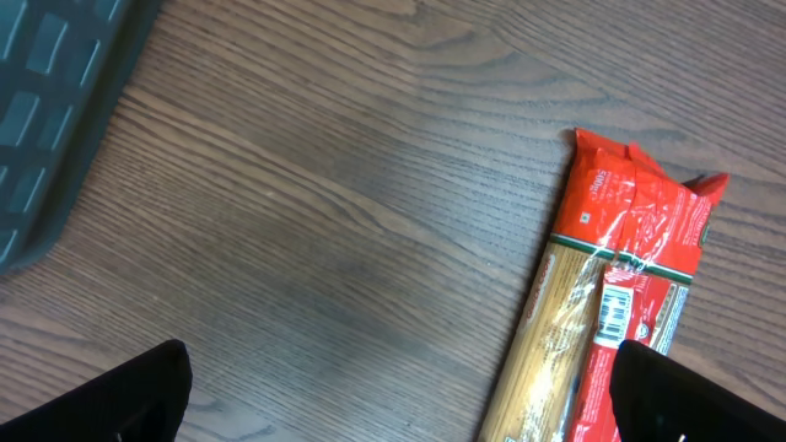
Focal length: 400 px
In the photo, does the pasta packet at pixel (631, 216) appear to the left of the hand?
Nope.

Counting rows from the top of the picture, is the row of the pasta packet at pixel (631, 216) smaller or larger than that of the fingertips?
The row number is smaller for the pasta packet at pixel (631, 216).

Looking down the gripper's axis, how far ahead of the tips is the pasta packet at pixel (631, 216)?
Something like 12 centimeters.

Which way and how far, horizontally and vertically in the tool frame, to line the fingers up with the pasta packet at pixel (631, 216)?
It's 13 centimeters to the right and 2 centimeters down in the gripper's frame.

